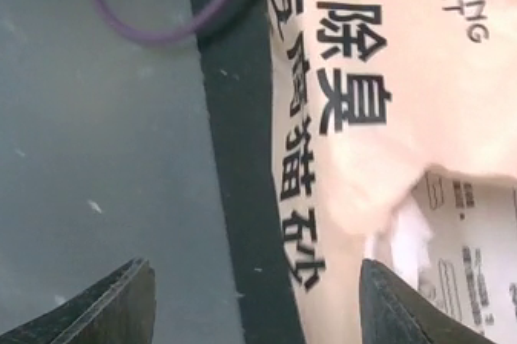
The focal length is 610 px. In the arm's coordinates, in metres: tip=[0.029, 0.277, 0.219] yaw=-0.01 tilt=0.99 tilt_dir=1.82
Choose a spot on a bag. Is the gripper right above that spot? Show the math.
Bag: at (464, 65)
Going straight down, the gripper lands at: (320, 265)
Error right in the image: about 0.046 m
Error up in the image: about 0.067 m
Image right, in the arm's axes = (cos(yaw), sin(yaw)) = (cos(-0.01), sin(-0.01)) = (1.000, -0.010)
Image up, in the arm's axes = (-sin(yaw), cos(yaw)) = (0.010, 1.000)
Move = error right * image right + error up * image up = 0.046 * (1.000, -0.010) + 0.067 * (0.010, 1.000) = (0.047, 0.067) m
New position = tip + move = (0.029, 0.277) + (0.047, 0.067) = (0.076, 0.344) m
Length of the move = sqrt(0.047^2 + 0.067^2) = 0.082 m
Lined up (within 0.02 m)? 0.082 >= 0.02, so no
